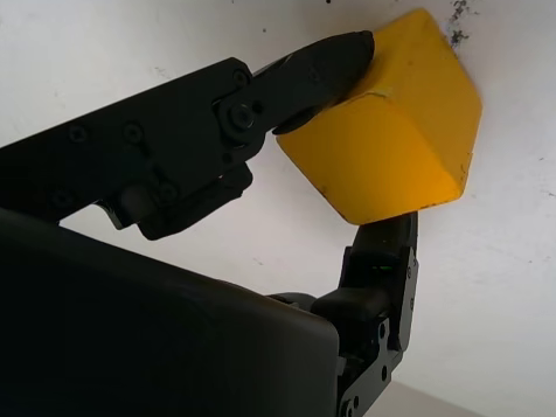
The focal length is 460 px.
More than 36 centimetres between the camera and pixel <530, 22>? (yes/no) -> no
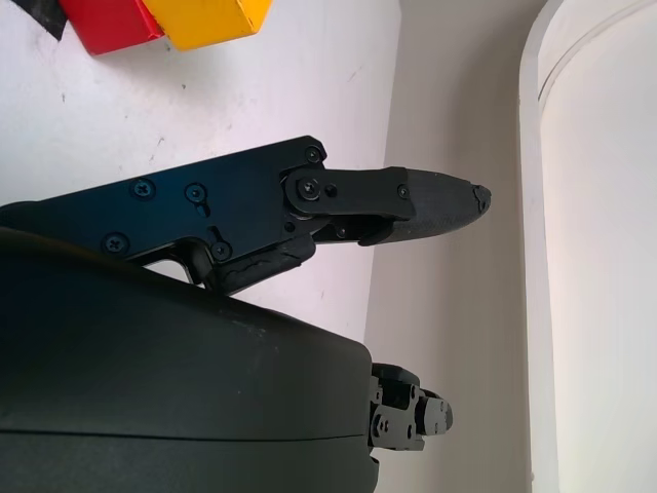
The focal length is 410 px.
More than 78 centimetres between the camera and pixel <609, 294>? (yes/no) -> no
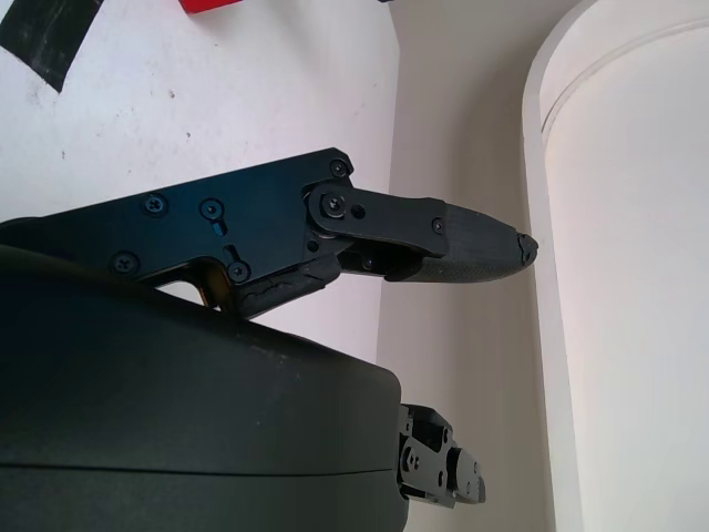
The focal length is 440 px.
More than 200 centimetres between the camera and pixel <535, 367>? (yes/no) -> no
